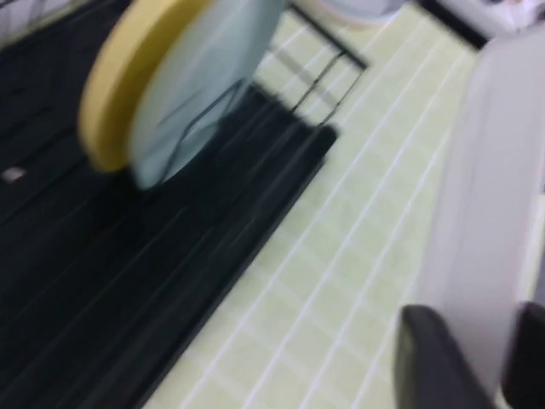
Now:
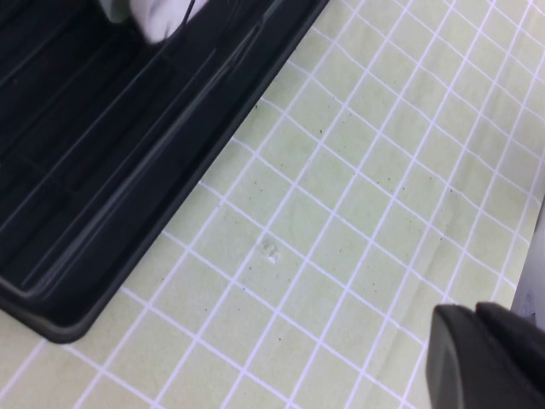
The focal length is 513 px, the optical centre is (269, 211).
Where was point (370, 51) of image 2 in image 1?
[350, 222]
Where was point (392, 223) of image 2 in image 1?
[376, 389]
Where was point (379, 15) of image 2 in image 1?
[357, 190]
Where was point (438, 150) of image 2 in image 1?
hidden
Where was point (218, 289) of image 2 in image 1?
out of view
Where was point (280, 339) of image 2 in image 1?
out of view
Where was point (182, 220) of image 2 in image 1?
[171, 386]
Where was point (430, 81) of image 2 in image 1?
[406, 248]
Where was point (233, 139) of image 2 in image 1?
[224, 304]
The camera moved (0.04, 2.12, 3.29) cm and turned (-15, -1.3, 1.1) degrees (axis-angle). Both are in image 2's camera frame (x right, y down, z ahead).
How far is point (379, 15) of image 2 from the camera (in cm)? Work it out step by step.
Same point in image 1: (357, 190)
Lens distortion: small
Corrected for the turn = (357, 190) rotated by (15, 1.3, -1.1) degrees = (372, 48)
Disparity in y = 48 - 15 = 33 px
Pixels from centre = 48 - 211 = -163 px
Depth = (focal length * move down - pixels from centre * move ahead) / disparity = (513 * 2.12 - (-163) * 3.29) / 33 = (1087.56 - (-536.27)) / 33 = 1623.83 / 33 = 49.2 cm
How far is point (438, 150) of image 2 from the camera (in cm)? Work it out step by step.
Same point in image 1: hidden, so can't triangulate
Depth: about 48.0 cm
